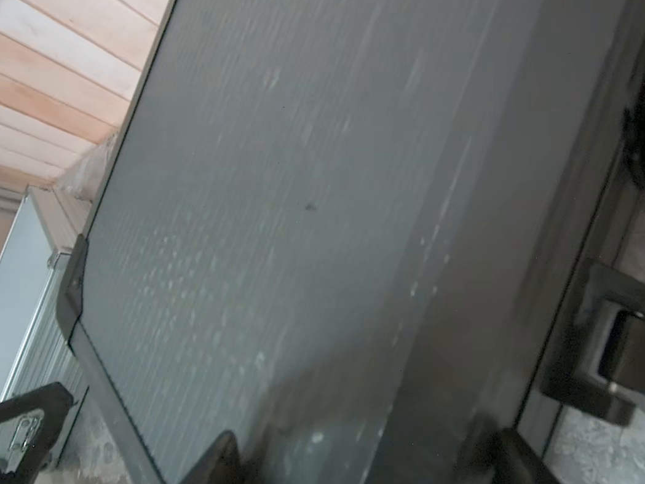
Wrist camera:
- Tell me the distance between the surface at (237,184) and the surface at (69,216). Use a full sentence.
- Measured in 3D, the distance from the surface at (237,184) to the surface at (69,216) is 15.5 inches.
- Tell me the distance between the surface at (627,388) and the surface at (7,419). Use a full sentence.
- Measured in 3D, the distance from the surface at (627,388) to the surface at (7,419) is 11.7 inches.
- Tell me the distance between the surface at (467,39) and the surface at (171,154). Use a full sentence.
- Measured in 3D, the distance from the surface at (467,39) to the surface at (171,154) is 5.4 inches.
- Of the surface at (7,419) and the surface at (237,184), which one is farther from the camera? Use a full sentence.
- Between the surface at (237,184) and the surface at (7,419), the greater distance from the camera belongs to the surface at (7,419).
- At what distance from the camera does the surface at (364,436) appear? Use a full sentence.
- The camera is separated from the surface at (364,436) by 3.0 inches.
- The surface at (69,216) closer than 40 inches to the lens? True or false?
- True.
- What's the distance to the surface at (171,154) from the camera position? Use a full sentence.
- The z-distance from the camera to the surface at (171,154) is 7.2 inches.
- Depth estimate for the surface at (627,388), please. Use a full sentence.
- Along the camera's viewing axis, the surface at (627,388) is 4.0 inches out.
